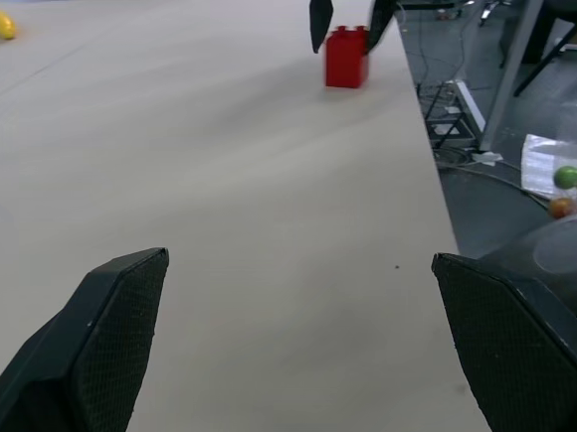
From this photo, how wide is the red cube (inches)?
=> Approx. 1.4 in.
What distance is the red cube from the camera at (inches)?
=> Approx. 12.8 in.
